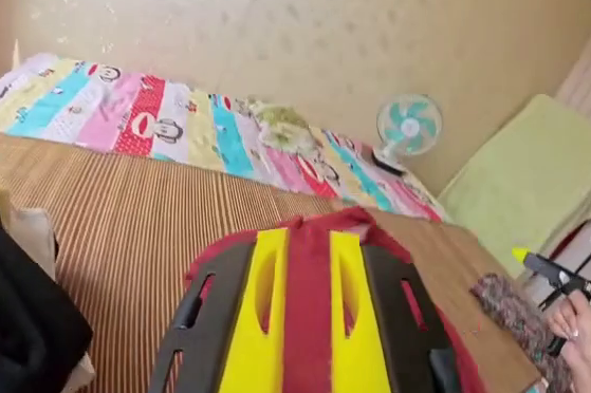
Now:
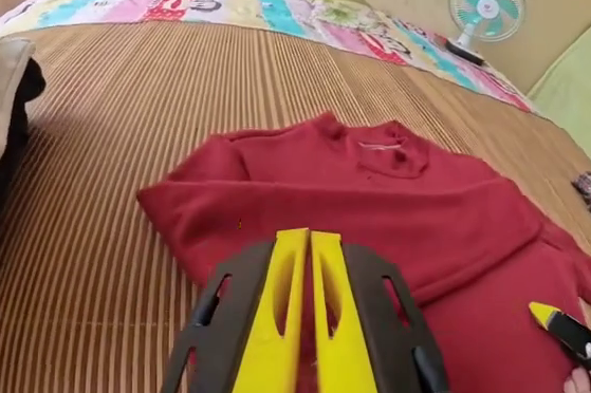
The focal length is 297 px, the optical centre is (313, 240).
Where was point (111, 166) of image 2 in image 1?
[125, 329]
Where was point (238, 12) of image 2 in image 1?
[197, 143]
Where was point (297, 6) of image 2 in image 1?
[246, 128]
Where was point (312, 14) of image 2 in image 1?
[258, 138]
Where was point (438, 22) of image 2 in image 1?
[366, 132]
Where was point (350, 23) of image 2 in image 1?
[290, 148]
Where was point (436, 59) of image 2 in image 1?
[361, 180]
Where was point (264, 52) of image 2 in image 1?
[221, 201]
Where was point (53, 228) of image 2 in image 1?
[95, 380]
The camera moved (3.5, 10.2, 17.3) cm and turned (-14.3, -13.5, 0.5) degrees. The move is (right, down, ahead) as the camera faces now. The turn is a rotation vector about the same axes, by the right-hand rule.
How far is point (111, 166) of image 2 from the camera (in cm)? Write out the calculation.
In image 1: (125, 329)
Lens distortion: too large to triangulate
Depth ≈ 25.5 cm
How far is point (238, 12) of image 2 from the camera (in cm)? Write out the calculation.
In image 1: (197, 143)
Lens distortion: too large to triangulate
Depth ≈ 65.4 cm
